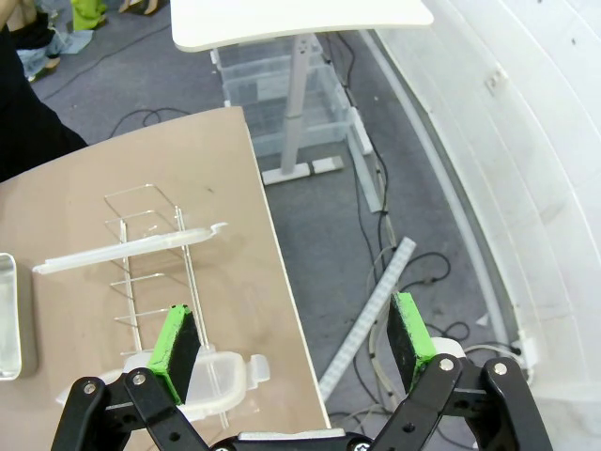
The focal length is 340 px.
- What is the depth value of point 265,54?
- about 160.0 cm
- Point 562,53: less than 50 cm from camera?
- no
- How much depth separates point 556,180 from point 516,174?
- about 19.1 cm
